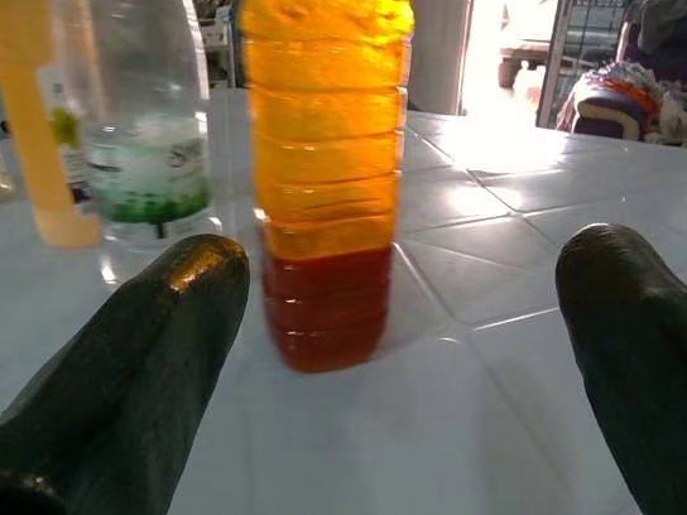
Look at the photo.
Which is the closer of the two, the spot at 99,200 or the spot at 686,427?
the spot at 686,427
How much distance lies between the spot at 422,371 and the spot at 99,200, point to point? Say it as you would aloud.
seventeen centimetres
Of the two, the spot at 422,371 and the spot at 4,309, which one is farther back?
the spot at 4,309
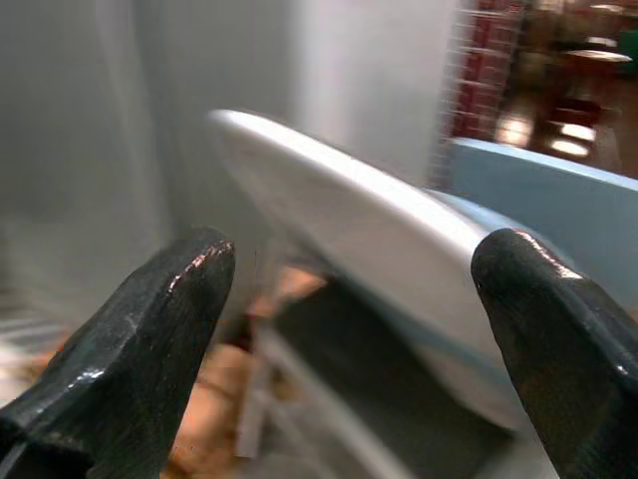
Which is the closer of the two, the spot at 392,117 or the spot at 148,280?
the spot at 148,280
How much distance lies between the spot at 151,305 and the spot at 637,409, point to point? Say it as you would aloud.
seven centimetres
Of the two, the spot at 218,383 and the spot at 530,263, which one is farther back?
the spot at 218,383
